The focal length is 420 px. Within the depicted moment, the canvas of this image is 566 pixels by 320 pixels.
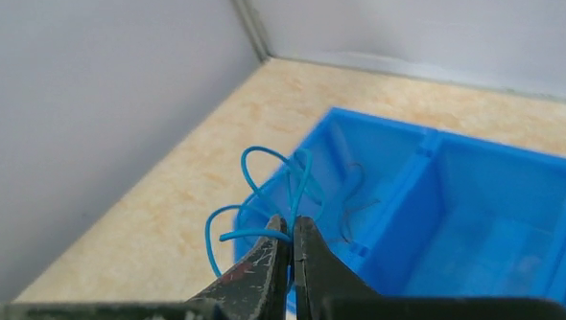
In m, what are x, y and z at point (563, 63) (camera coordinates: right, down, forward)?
(0.394, -0.136, 0.558)

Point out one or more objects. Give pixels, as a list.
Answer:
- light blue cable (259, 193)

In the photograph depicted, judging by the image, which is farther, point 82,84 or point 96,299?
point 82,84

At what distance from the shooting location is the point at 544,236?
1.428ft

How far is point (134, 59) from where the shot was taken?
0.78 meters

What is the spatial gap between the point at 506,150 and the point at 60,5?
26.56 inches

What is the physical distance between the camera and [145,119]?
32.28 inches

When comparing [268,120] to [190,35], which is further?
[190,35]

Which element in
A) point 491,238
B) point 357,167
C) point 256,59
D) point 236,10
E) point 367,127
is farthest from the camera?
point 256,59

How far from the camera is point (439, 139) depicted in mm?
444

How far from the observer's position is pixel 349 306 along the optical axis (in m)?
0.03

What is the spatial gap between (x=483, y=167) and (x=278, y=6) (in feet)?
1.91

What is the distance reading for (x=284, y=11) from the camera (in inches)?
33.89

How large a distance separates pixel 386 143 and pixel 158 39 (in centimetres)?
50.8

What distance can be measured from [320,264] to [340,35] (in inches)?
30.25

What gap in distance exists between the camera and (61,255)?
72.0 cm

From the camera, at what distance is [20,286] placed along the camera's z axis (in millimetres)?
730

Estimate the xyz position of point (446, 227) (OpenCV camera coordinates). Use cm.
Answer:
(19.7, 8.2, 48.8)
